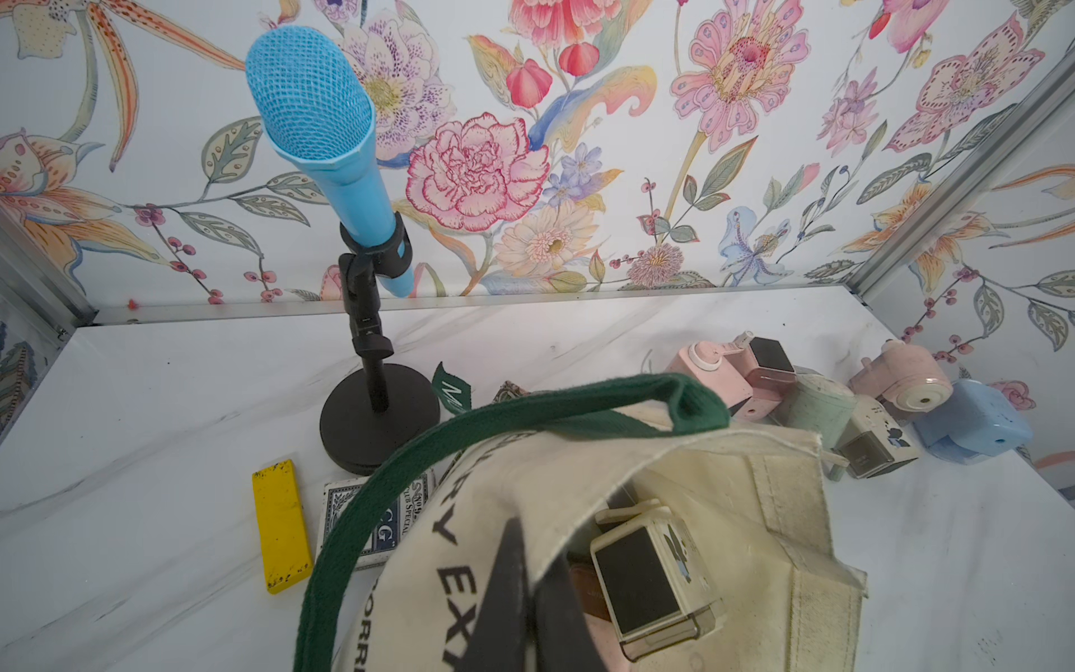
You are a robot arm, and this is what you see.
Would lifting the yellow bar straight up in the picture leave it on the left side of the image?
yes
Two claims: the yellow bar is to the left of the blue sharpener, or the yellow bar is to the right of the blue sharpener, from the camera's view. Which direction appears in the false claim: left or right?
right
To push the blue sharpener out of the shot without it ever being centred, should the camera turn right or left?
left
